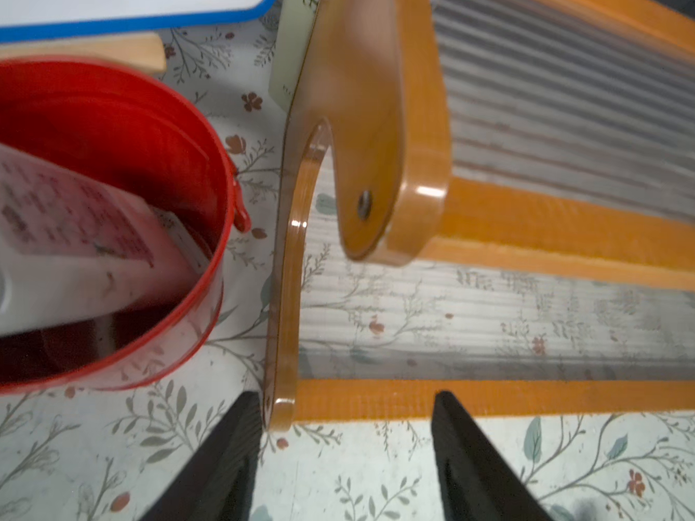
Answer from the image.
For alignment with the red bucket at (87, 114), is a left correction of the hand required? Write 1 for yes and 0 for no.
1
Along the gripper's pointing direction, how far is the fingertip plane from the red bucket?
about 7.2 centimetres
